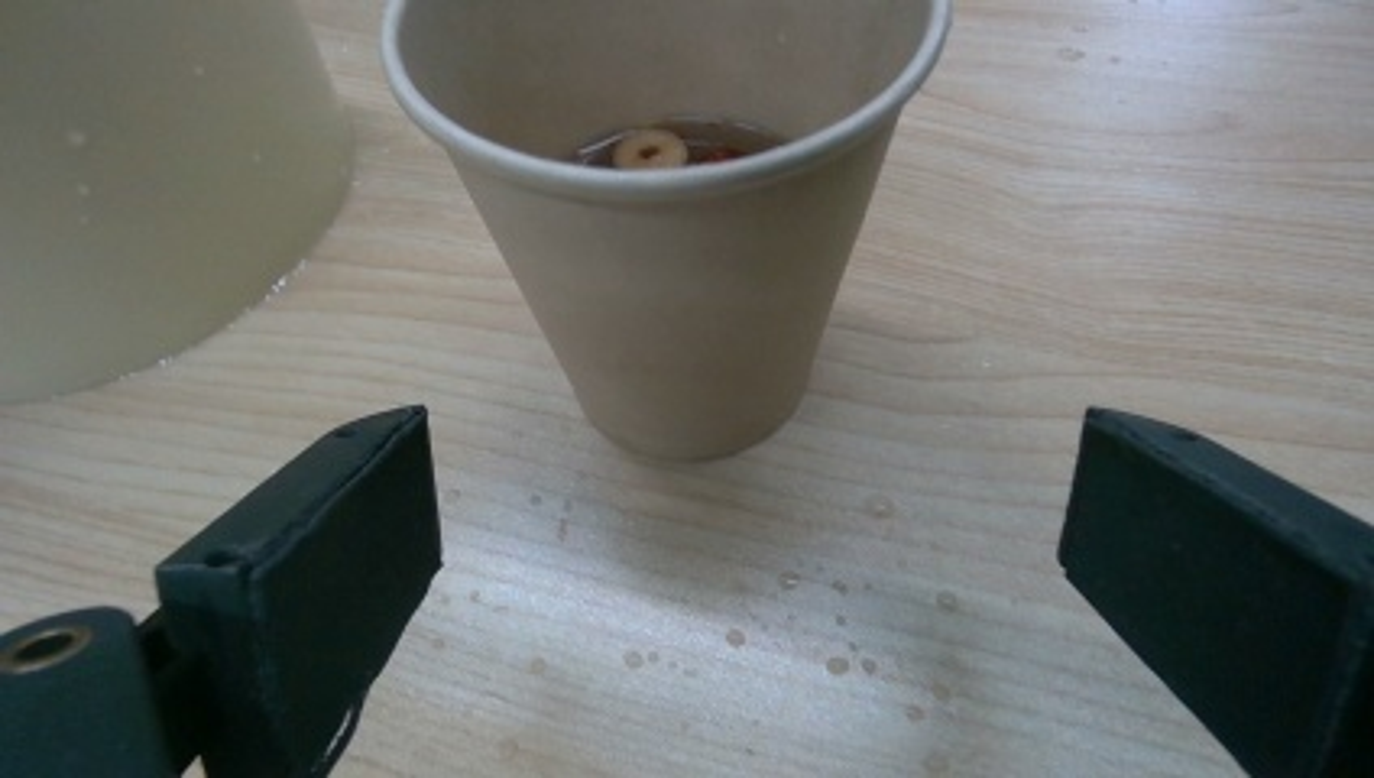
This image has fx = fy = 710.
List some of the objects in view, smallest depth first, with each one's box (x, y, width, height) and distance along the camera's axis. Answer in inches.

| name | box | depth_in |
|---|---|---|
| beige paper cup | [382, 0, 567, 460] | 3.8 |
| beige paper cup | [0, 0, 353, 402] | 5.6 |

